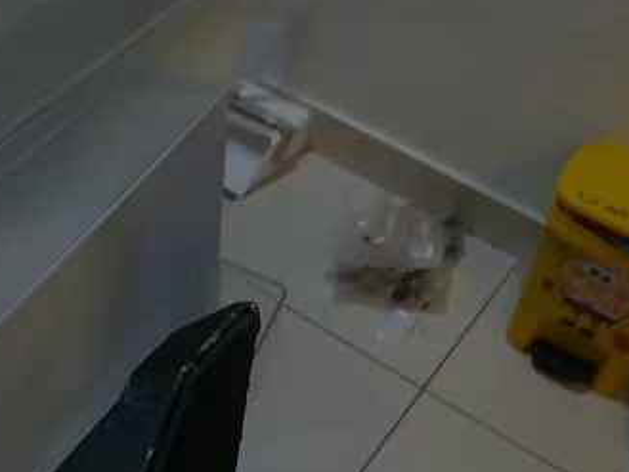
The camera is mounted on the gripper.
(1) Is the yellow bin @ 622,258 at less than 550 mm from the camera? Return a boolean.
Solution: False
(2) What depth would a depth sensor at the camera report for pixel 505,314?
Solution: Roughly 1186 mm
(3) Which is closer to the camera if you compare pixel 354,331 and pixel 316,180?
Solution: Pixel 354,331
(4) Compare the depth of pixel 312,461 and pixel 498,203. Which is farther?
Solution: Pixel 498,203
